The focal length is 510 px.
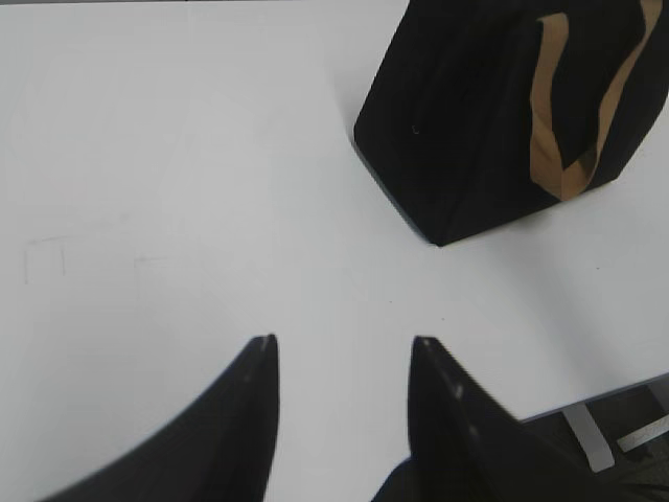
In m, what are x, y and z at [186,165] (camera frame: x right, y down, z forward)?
(-0.128, -0.060, 0.434)

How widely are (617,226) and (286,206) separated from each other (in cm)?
30.4

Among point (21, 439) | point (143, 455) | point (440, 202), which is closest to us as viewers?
point (143, 455)

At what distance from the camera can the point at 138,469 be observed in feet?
0.220

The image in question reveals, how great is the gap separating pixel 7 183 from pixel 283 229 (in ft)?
0.687

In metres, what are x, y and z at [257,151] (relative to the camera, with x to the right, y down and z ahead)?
(-0.072, -0.077, 0.461)

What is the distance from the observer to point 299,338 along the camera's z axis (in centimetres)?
35.8

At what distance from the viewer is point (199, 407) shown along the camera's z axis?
3.33 inches

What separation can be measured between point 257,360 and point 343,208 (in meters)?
0.338

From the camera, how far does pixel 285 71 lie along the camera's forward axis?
54.6 cm

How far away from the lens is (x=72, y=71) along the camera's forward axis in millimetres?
486

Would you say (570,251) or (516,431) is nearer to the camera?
(516,431)

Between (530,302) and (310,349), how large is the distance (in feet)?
0.598

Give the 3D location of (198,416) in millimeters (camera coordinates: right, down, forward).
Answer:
(-22, 28, 82)

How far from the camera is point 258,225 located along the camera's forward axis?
408 millimetres

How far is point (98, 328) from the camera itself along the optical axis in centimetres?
33.3

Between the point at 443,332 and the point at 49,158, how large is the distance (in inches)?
13.25

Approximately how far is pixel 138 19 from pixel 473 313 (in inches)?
18.36

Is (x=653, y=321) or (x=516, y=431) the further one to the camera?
(x=653, y=321)

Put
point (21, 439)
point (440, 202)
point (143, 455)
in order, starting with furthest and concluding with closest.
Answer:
1. point (440, 202)
2. point (21, 439)
3. point (143, 455)

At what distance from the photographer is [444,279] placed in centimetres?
40.9

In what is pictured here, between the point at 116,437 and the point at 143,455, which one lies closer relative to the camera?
the point at 143,455

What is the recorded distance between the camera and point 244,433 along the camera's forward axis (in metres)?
0.081
